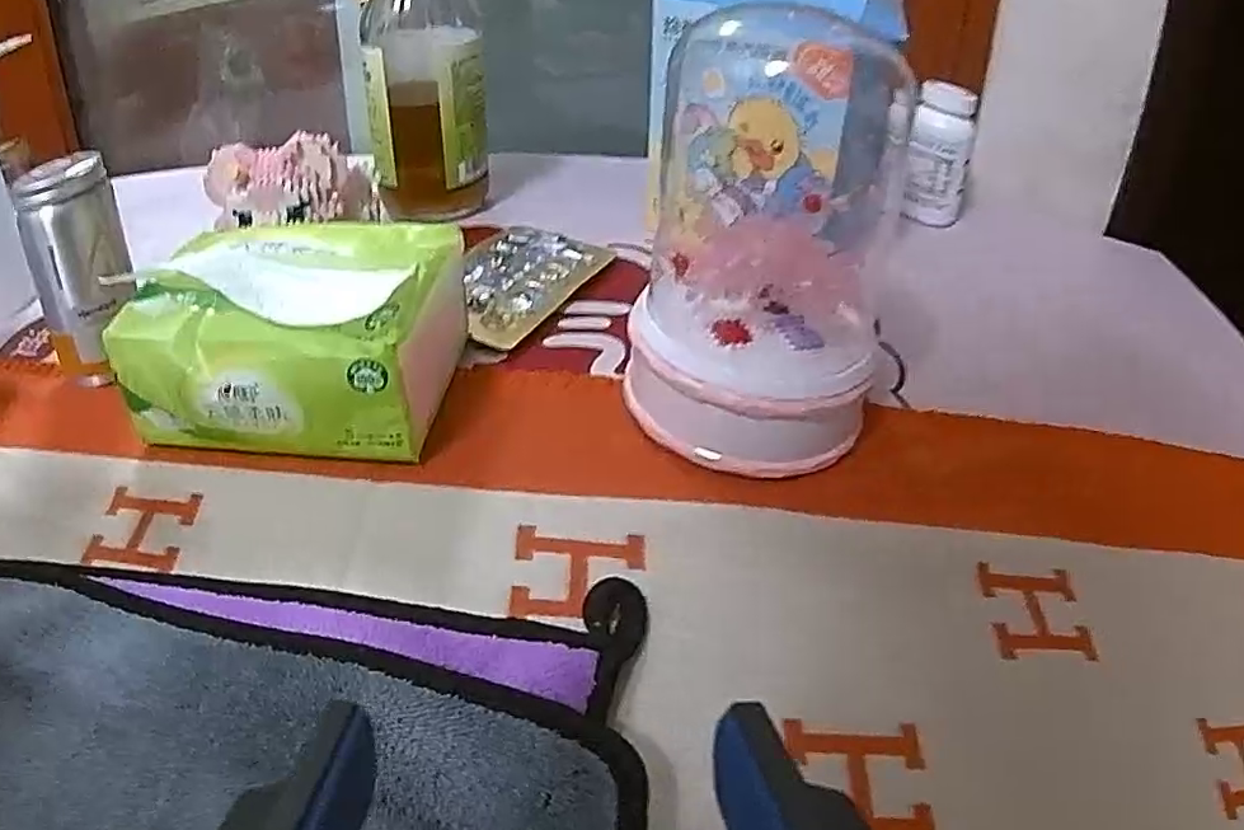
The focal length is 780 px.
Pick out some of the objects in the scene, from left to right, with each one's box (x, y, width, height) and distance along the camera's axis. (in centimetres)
silver metal can: [10, 151, 125, 234], 30.2 cm
green tissue pack: [103, 224, 363, 237], 26.3 cm
pill blister pack: [464, 228, 152, 124], 39.9 cm
glass dome lamp: [624, 3, 292, 474], 28.2 cm
white pill bottle: [903, 81, 77, 145], 43.5 cm

